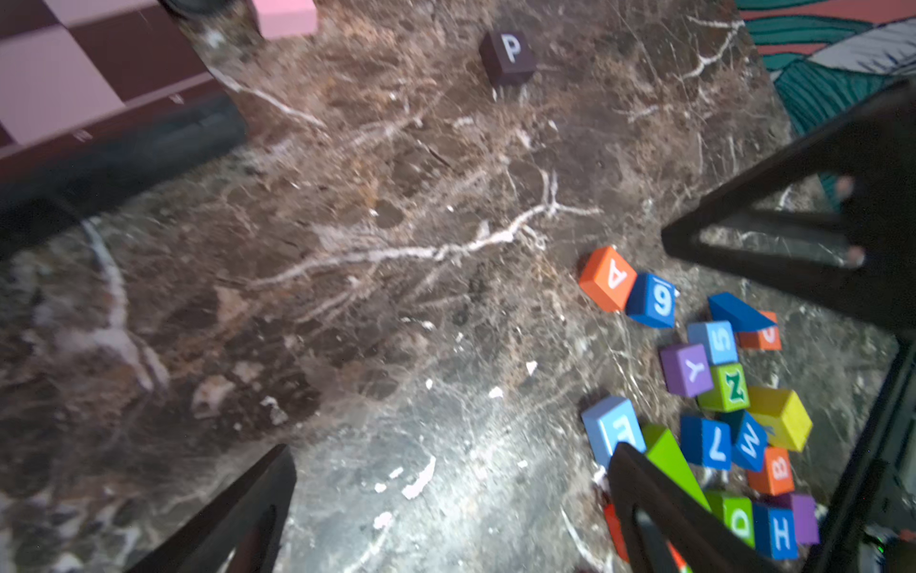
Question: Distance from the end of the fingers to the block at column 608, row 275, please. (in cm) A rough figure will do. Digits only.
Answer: 16

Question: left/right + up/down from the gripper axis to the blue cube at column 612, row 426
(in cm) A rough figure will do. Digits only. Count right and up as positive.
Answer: [10, -7]

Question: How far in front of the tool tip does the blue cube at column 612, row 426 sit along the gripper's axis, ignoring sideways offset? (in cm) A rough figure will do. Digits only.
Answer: 7

